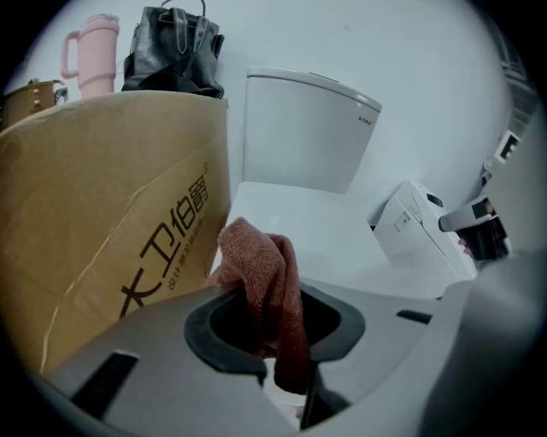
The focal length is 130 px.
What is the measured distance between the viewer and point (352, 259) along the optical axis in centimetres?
22.9

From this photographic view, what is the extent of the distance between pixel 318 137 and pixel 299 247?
0.896 feet

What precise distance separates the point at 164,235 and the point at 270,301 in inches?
8.67

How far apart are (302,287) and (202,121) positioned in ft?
1.218

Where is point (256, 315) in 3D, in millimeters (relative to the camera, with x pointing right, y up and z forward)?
(-11, -62, 70)

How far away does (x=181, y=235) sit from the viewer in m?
0.237

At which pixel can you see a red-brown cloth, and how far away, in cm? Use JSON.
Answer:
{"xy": [266, 282], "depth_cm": 7.2}

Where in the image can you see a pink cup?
[89, 53]

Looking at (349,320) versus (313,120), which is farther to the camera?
(313,120)

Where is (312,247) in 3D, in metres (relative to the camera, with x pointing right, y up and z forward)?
(0.074, -0.056, 0.236)

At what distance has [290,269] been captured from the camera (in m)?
0.081

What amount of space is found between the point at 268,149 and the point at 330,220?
0.237 meters

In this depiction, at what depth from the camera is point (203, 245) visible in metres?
0.341

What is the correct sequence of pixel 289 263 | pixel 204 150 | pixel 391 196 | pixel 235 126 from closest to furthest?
1. pixel 289 263
2. pixel 204 150
3. pixel 235 126
4. pixel 391 196

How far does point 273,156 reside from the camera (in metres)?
0.325

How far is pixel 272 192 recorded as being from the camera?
0.320 metres

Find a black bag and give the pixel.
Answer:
(176, 50)

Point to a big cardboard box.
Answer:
(103,213)

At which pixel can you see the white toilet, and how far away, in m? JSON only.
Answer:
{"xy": [302, 136], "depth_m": 0.288}

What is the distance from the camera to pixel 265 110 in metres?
0.248

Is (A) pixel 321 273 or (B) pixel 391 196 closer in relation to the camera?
(A) pixel 321 273

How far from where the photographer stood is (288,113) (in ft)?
0.825
